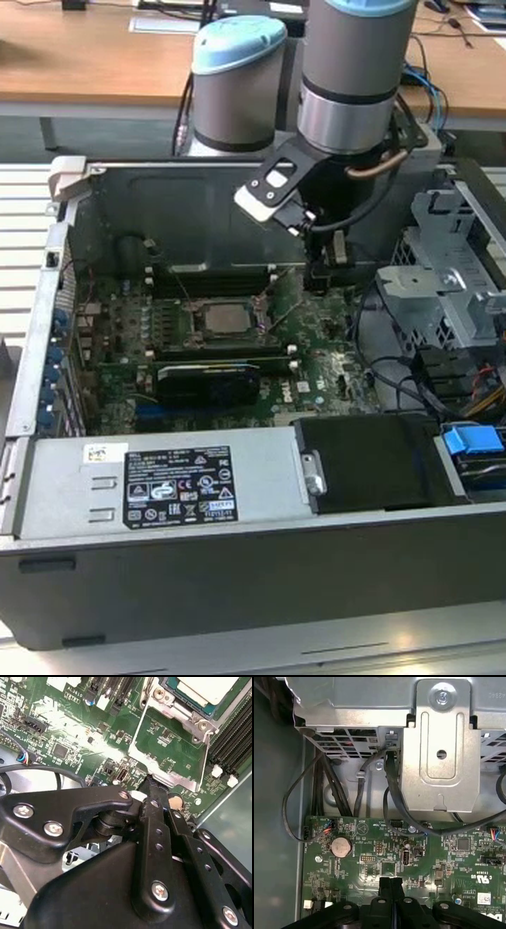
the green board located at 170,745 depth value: 18.9 cm
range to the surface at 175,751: 19.1 cm
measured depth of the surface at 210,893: 6.9 cm
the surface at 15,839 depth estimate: 6.7 cm
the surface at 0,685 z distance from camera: 16.4 cm
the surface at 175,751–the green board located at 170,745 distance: 0.7 cm
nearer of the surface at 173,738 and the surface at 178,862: the surface at 178,862
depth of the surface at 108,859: 7.4 cm
